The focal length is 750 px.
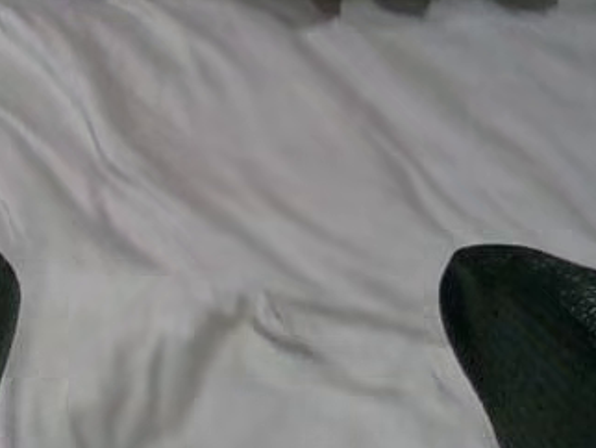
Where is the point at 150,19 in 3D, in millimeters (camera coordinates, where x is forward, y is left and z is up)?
(994, 198, 275)

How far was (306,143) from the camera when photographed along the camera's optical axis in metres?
0.728

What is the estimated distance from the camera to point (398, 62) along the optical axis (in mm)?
880

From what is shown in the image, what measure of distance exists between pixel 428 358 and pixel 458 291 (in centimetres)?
33.9

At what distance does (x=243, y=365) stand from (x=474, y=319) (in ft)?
1.131

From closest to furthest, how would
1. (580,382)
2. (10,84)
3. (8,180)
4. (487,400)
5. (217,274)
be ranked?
(580,382) → (487,400) → (217,274) → (8,180) → (10,84)

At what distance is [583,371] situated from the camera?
0.076 meters

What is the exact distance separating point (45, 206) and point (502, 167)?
402 millimetres

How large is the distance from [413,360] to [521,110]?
42.0 centimetres

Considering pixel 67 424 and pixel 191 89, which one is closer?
pixel 67 424

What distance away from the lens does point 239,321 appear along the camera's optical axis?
461 millimetres

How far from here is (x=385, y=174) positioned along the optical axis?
0.679 m

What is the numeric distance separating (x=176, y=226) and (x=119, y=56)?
369mm

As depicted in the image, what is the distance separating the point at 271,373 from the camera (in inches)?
16.94

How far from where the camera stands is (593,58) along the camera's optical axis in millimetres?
870

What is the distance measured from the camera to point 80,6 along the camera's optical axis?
1.021 m

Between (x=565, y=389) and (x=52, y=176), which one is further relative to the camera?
(x=52, y=176)

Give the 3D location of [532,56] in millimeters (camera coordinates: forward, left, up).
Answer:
(880, -256, 186)

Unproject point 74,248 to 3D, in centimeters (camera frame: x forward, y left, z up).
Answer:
(57.6, 17.6, -2.0)

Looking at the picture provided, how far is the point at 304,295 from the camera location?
0.541m

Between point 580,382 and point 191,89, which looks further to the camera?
point 191,89

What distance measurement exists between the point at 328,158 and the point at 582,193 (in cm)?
21.2

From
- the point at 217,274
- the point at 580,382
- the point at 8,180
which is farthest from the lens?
the point at 8,180
